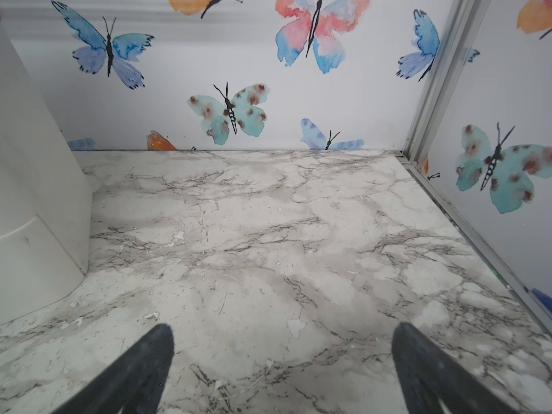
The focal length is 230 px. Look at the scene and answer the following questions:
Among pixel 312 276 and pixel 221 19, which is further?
pixel 221 19

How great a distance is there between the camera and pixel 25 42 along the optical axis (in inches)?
14.87

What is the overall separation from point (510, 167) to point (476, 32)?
0.199 m

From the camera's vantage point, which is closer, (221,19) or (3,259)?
(3,259)

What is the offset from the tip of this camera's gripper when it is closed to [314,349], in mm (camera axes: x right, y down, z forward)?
(30, 56, 91)

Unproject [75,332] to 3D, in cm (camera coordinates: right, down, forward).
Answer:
(-16.7, 9.7, 19.4)

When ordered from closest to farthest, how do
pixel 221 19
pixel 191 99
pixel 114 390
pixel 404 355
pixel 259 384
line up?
pixel 114 390 < pixel 404 355 < pixel 259 384 < pixel 221 19 < pixel 191 99

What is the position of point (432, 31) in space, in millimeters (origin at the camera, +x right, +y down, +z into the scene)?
(253, -264, 371)

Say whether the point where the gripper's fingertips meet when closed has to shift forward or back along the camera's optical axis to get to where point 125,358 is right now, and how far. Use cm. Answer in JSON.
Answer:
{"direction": "back", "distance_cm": 2.3}

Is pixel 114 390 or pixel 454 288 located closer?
pixel 114 390

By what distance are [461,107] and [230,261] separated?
42.2 cm

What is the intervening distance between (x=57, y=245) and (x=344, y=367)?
0.843 feet

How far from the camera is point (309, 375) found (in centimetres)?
17.3

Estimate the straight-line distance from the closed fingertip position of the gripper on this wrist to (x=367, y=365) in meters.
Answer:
0.125

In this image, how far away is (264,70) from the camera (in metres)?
0.401

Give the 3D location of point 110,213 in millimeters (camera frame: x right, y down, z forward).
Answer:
(-216, 7, 304)

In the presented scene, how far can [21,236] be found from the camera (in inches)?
6.98

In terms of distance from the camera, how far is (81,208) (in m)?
0.275

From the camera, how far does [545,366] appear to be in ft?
0.587

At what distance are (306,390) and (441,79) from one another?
18.54 inches

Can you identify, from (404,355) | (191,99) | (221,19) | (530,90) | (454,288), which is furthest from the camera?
(191,99)

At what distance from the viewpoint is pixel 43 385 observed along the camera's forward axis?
16.6 centimetres

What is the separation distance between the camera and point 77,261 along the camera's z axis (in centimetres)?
22.5

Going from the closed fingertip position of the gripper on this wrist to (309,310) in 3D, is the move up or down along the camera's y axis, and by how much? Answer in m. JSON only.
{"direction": "down", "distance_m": 0.037}

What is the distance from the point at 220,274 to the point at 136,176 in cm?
23.7

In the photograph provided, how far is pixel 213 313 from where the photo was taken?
0.207 m

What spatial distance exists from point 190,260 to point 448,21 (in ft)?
1.646
